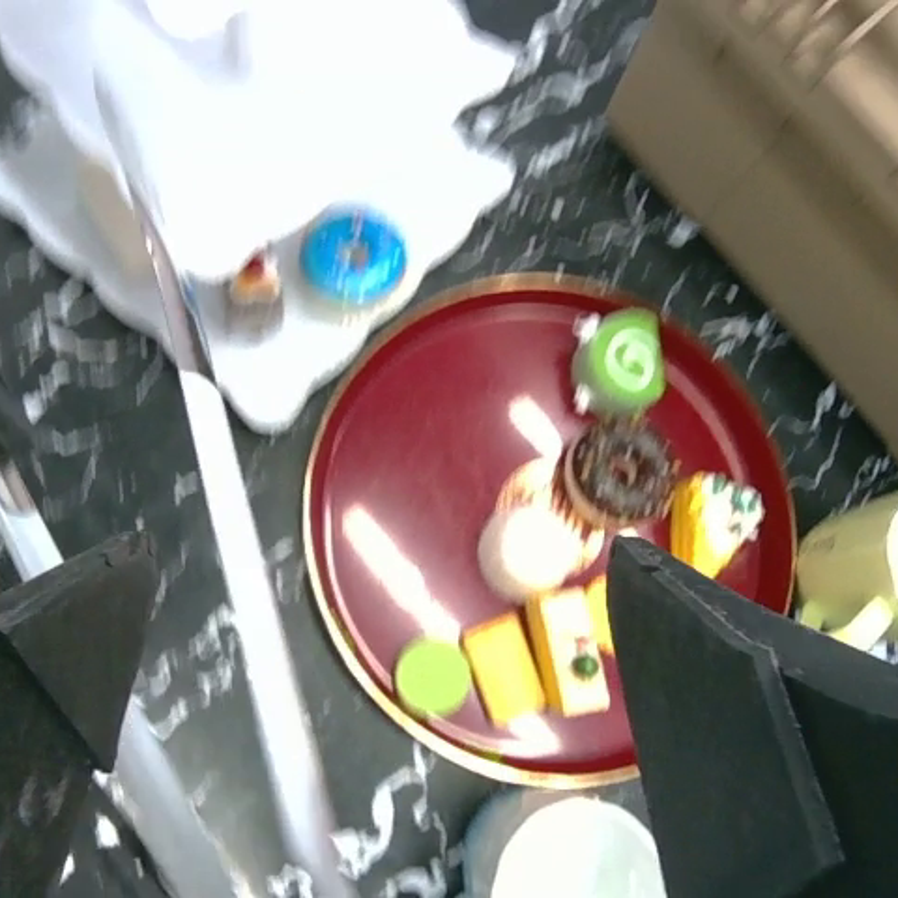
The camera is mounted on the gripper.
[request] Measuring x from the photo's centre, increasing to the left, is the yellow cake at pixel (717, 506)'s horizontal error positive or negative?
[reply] Negative.
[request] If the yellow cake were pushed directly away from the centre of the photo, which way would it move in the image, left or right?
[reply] Right.
